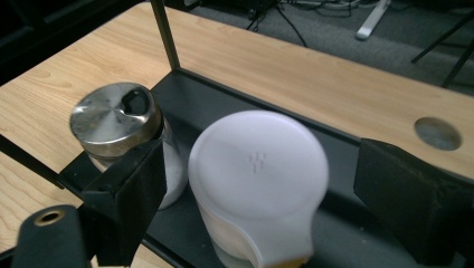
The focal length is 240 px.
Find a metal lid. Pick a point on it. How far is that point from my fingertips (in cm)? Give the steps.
Where the fingertips would meet: pixel (255, 148), depth ≈ 11.2 cm
Metal lid: pixel (115, 121), depth ≈ 14.9 cm
Forward = object depth − fingertip depth = 14.9 − 11.2 = 3.7 cm
Right of the fingertips ≈ -8.3 cm
Down from the fingertips ≈ -1.4 cm
Straight-line distance = √(forward² + right² + down²) = √(3.7² + (-8.3)² + (-1.4)²) = 9.2 cm
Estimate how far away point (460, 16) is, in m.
1.587
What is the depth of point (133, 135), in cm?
14.5
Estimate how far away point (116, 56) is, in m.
0.389
